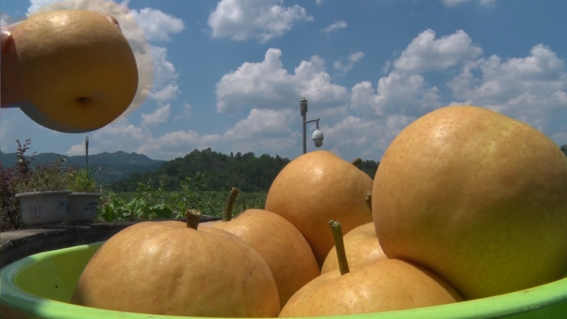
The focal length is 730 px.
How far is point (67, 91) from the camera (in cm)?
40.5
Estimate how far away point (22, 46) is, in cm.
40.2
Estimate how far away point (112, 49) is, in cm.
40.4
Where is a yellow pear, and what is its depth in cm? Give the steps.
Pixel: (273, 246)
Endpoints: (227, 202), (310, 280)
Span in the image = √((310 − 227)² + (280 − 202)²) = 114 px
Real span ≈ 7.5 cm
Depth = focal length × real span / span in the image = 730 × 7.5 / 114 = 48.0 cm
